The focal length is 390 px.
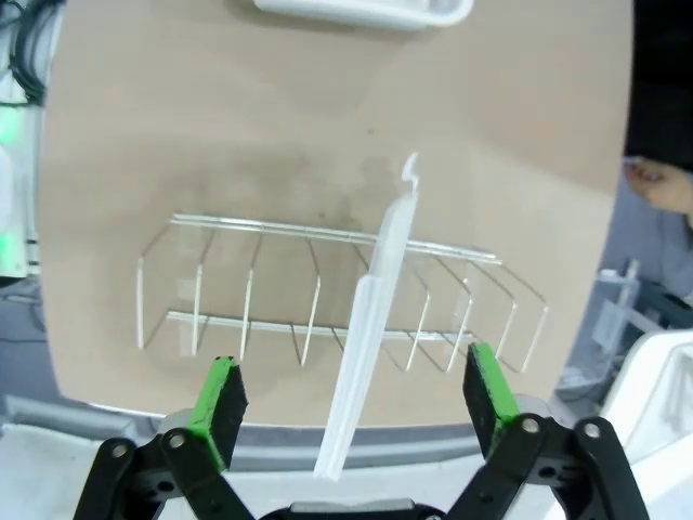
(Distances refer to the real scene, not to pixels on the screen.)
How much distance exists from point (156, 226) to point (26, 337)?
1388mm

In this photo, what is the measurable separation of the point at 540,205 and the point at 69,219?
0.451 meters

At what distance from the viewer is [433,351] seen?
0.395 metres

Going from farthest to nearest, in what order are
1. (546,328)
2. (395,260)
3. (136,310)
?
1. (546,328)
2. (136,310)
3. (395,260)

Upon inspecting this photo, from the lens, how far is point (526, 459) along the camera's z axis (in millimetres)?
77

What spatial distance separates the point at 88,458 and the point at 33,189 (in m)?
1.281

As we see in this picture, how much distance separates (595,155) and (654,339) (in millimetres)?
360

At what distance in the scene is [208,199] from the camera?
1.010 feet

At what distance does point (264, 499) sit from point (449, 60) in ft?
4.883

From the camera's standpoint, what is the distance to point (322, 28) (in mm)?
281

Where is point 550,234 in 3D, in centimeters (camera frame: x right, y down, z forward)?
(21.7, -3.6, 38.1)

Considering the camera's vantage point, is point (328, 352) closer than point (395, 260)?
No

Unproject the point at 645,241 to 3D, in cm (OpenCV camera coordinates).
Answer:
(147.4, -13.4, 154.4)

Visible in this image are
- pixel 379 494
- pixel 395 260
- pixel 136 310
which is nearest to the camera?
pixel 395 260

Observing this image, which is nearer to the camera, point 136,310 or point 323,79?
point 323,79

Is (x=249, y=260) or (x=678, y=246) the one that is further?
(x=678, y=246)

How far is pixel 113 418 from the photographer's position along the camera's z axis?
4.223 feet

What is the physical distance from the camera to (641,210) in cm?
148.5

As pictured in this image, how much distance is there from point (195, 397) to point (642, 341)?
64.2cm

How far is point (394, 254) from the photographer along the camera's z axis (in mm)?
182

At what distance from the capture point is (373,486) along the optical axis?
1.414 metres

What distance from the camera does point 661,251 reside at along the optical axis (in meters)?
1.595

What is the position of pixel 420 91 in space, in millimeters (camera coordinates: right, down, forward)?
(63, -151, 311)
